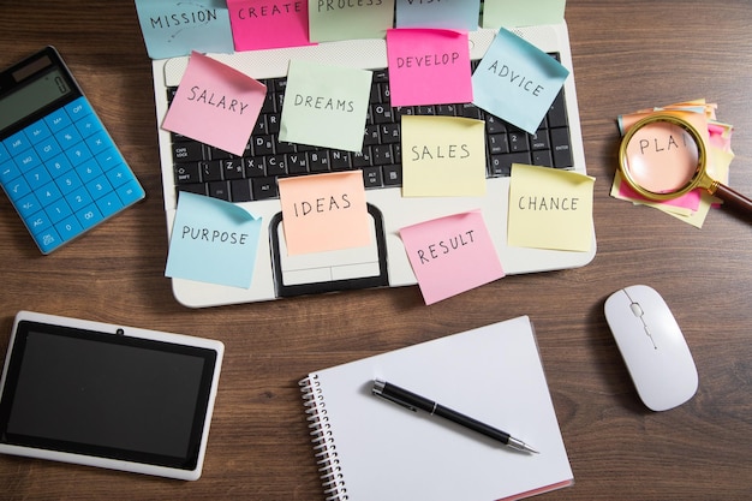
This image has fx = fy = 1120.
need width of the black pen at (445, 413) 0.009m
Please estimate the real-world length of the black pen at (445, 413), taking its longest visible dimension. 0.154m
I'd like to know the width of the white computer mouse at (651, 346). 0.055m
